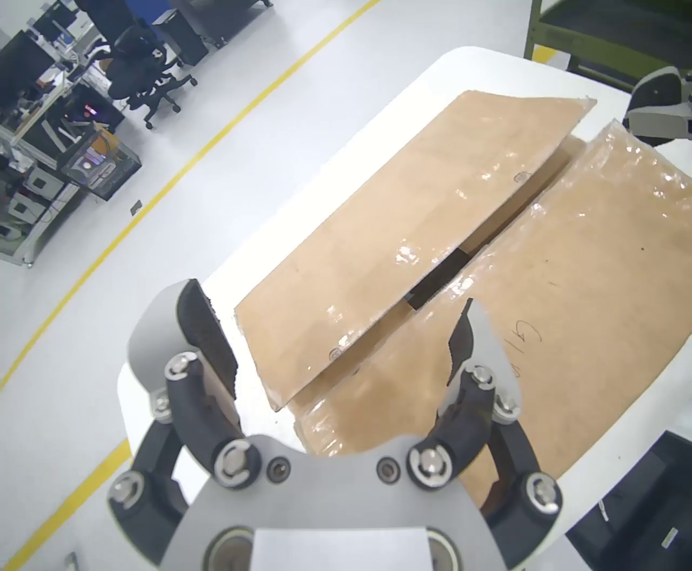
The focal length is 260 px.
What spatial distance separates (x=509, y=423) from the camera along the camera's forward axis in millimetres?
78

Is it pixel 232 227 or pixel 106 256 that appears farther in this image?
pixel 106 256

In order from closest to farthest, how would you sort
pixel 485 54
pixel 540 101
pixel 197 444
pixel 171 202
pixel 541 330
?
pixel 197 444, pixel 541 330, pixel 540 101, pixel 485 54, pixel 171 202

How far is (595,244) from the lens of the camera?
159 mm

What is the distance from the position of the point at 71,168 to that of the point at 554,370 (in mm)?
3168

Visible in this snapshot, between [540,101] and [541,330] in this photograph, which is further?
[540,101]

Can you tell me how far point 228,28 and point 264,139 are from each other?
216.5 cm

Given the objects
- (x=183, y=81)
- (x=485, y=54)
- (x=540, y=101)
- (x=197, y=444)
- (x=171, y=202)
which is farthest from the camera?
(x=183, y=81)

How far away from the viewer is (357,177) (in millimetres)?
458

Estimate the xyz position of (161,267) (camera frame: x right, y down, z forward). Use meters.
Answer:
(-1.085, -0.135, 1.570)

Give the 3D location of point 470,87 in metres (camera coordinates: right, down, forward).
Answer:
(0.239, -0.360, 0.440)

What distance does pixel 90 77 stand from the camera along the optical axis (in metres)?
2.737

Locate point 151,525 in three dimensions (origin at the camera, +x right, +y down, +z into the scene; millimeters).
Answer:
(-45, 57, 57)

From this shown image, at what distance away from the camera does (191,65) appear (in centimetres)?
274.7

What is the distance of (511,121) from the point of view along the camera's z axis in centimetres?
19.5

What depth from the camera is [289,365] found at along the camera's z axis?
19.4 centimetres

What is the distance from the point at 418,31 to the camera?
5.141 feet

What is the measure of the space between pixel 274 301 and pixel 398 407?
0.130 meters

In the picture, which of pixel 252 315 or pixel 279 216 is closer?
pixel 252 315

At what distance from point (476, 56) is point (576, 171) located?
0.463m

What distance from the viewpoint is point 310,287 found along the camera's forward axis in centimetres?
21.7

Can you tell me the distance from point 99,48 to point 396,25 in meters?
2.859
